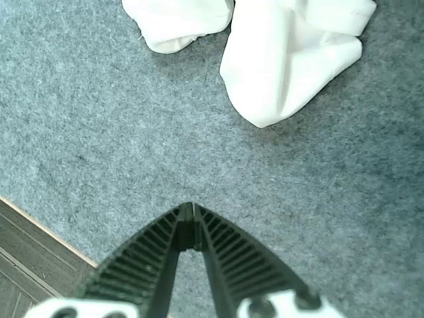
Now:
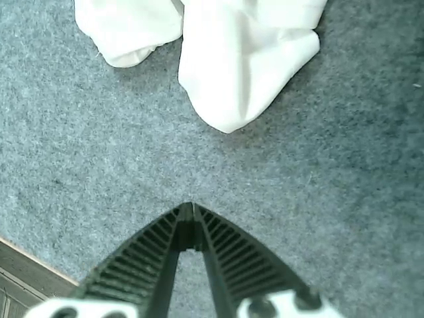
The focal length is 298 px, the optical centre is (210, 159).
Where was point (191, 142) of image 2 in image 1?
[221, 133]
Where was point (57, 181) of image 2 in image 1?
[81, 157]
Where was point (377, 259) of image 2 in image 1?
[391, 265]
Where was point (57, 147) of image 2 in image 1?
[85, 124]
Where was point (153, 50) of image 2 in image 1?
[194, 39]
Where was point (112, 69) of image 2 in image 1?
[151, 53]
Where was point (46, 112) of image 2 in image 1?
[78, 88]
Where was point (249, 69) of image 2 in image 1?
[290, 68]
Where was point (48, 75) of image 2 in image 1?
[84, 53]
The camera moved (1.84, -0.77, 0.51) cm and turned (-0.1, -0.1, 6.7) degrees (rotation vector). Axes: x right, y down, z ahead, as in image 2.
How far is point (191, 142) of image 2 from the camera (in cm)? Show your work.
Match in image 1: (221, 133)
Lens distortion: small
Without the rotation = (221, 133) rotated by (0.1, 0.1, -6.7) degrees = (218, 131)
Disparity in x = 218 − 191 = 27 px
Pixels from centre = 218 − 210 = 8 px
Depth = (focal length × move right − pixels from centre × move ahead) / disparity = (298 × 1.84 − 8 × 0.51) / 27 = (548.32 − 4.08) / 27 = 544.24 / 27 = 20.2 cm
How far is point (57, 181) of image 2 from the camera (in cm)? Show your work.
Match in image 1: (81, 157)
Lens distortion: small
Without the rotation = (81, 157) rotated by (0.1, 0.1, -6.7) degrees = (82, 172)
Disparity in x = 82 − 57 = 25 px
Pixels from centre = 82 − 210 = -128 px
Depth = (focal length × move right − pixels from centre × move ahead) / disparity = (298 × 1.84 − (-128) × 0.51) / 25 = (548.32 − (-65.28)) / 25 = 613.6 / 25 = 24.5 cm
